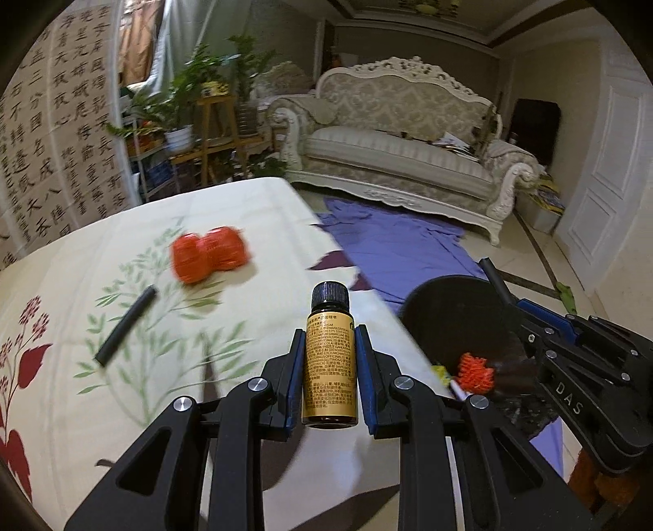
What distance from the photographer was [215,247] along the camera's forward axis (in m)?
0.216

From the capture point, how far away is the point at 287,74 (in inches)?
107.15

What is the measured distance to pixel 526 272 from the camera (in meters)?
1.315

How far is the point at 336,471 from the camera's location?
0.380 feet

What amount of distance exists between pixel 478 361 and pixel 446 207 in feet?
4.448

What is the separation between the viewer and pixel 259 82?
229.2 cm

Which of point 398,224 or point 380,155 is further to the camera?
point 398,224

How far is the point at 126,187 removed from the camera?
32.51 inches

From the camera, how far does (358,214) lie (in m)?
1.563

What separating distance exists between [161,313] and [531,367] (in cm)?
48.4

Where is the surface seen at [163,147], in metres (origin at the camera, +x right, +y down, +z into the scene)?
(-0.970, -0.739, 1.081)

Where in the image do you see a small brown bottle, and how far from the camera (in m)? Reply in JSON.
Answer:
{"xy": [329, 360], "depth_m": 0.097}

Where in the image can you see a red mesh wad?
(212, 254)

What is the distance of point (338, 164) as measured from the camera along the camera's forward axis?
5.027 feet

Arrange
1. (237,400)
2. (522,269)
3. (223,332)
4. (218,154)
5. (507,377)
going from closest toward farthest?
(237,400)
(223,332)
(507,377)
(218,154)
(522,269)

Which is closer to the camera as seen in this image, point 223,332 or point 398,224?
point 223,332

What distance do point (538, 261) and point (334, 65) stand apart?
15.739 ft

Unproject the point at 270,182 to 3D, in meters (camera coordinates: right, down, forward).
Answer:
(-0.101, -0.156, 0.398)

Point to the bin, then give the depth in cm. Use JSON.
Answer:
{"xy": [449, 311], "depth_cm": 37.1}

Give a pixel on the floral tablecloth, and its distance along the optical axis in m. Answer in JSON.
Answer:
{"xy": [245, 213], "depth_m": 0.318}

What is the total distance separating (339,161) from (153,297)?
5.004 ft
